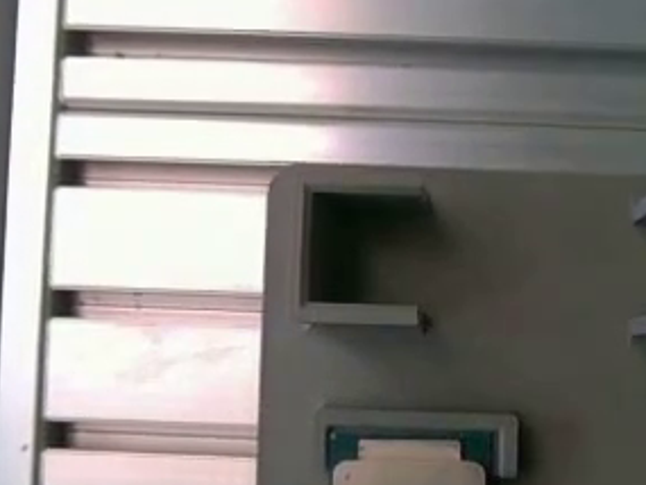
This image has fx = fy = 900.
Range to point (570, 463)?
approximately 25.1cm
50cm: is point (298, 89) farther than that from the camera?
no
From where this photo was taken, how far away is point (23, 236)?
approximately 28.8cm
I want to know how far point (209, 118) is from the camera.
approximately 28.5cm
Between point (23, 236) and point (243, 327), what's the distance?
approximately 7.3cm
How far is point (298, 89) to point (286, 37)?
approximately 1.7cm
